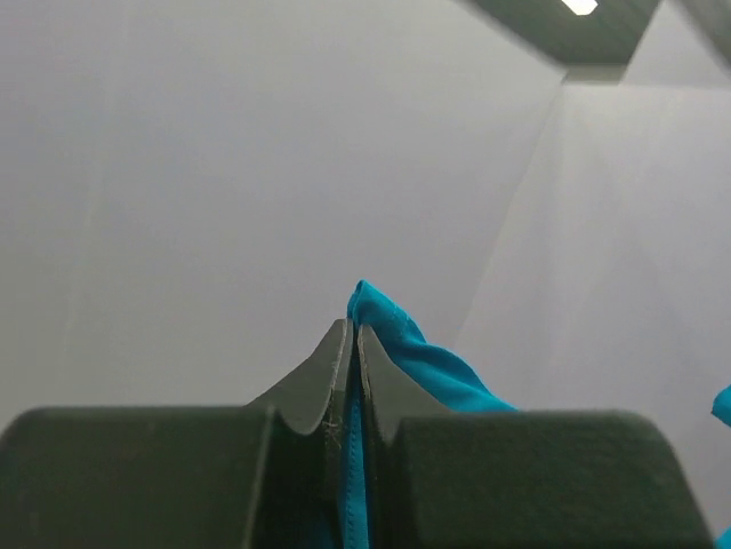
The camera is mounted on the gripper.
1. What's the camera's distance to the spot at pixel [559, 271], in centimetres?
93.2 centimetres
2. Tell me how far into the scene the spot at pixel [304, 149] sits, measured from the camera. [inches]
29.5 inches
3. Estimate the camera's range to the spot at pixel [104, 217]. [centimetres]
62.0 centimetres
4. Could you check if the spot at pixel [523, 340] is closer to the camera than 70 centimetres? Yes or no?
no
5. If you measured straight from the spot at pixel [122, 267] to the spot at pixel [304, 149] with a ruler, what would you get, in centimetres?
33.8 centimetres
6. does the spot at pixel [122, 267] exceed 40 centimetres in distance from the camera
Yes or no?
yes
